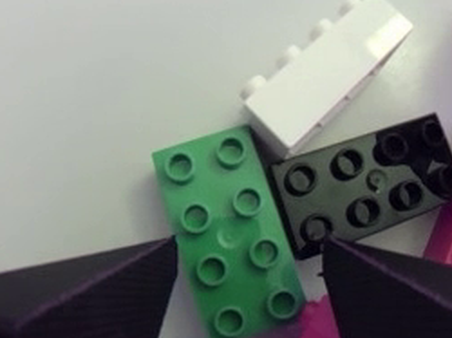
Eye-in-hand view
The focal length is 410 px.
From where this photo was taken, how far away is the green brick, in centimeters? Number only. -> 12.3
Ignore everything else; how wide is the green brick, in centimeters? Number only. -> 3.1
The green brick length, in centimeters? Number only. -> 6.1
